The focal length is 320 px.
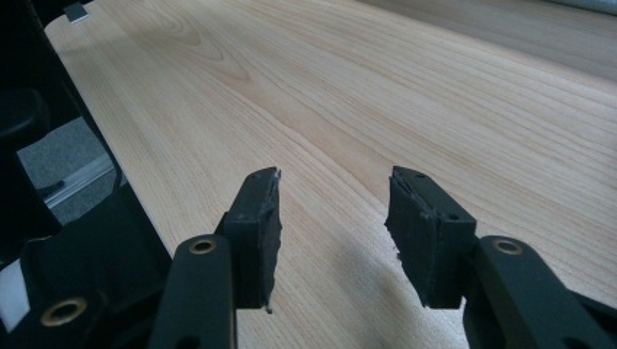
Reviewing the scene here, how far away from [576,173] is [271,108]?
0.527ft

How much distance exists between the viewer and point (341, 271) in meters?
0.133

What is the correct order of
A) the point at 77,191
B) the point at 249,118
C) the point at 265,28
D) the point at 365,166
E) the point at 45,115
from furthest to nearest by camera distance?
the point at 77,191 → the point at 45,115 → the point at 265,28 → the point at 249,118 → the point at 365,166

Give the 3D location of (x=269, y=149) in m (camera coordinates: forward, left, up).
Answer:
(0.181, 0.021, 0.015)

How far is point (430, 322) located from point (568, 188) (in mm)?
85

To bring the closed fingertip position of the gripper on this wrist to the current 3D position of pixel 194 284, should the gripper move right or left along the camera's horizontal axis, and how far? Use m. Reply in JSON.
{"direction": "left", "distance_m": 0.030}

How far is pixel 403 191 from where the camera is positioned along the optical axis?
3.58 inches

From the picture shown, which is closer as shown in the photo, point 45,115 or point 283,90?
point 283,90

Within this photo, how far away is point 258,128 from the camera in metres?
0.193

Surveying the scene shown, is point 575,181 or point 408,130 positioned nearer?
point 575,181

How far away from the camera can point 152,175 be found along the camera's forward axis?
0.617 feet

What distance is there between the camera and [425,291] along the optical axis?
0.079 metres

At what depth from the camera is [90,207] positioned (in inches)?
44.85

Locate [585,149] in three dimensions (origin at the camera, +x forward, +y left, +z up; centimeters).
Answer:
(14.3, -12.7, 1.2)

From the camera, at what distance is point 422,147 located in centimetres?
16.1

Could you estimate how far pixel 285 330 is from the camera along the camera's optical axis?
0.123 m

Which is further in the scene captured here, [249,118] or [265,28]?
[265,28]

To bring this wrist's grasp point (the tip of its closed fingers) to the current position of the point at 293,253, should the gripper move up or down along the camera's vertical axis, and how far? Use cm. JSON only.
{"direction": "down", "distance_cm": 2.7}

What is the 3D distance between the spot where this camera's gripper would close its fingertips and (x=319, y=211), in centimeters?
4.0

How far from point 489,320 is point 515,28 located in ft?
0.685

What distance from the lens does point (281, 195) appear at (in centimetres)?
16.1

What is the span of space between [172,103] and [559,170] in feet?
0.757

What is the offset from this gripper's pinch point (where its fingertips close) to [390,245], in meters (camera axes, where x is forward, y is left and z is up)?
(0.023, -0.027, -0.022)

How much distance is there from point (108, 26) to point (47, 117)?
110 millimetres

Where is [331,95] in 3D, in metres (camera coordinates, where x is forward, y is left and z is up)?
(0.198, -0.015, 0.050)

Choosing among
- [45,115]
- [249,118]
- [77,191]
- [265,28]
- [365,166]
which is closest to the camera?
[365,166]

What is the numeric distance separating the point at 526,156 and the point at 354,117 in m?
0.087
